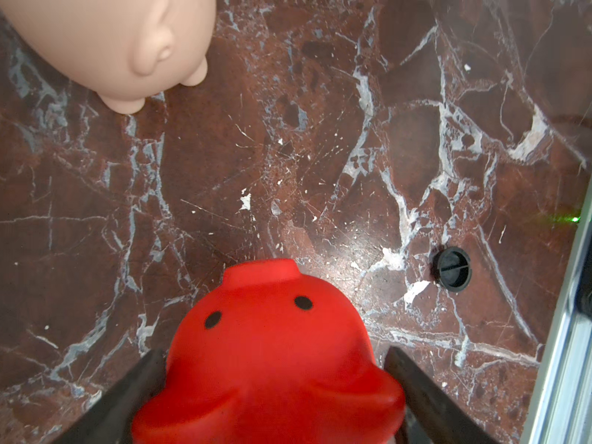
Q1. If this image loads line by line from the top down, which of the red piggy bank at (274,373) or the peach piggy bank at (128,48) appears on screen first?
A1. the peach piggy bank

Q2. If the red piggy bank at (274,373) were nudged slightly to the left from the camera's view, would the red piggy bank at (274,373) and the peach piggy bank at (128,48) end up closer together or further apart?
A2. closer together

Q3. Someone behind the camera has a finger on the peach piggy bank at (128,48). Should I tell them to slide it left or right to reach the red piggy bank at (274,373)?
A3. right

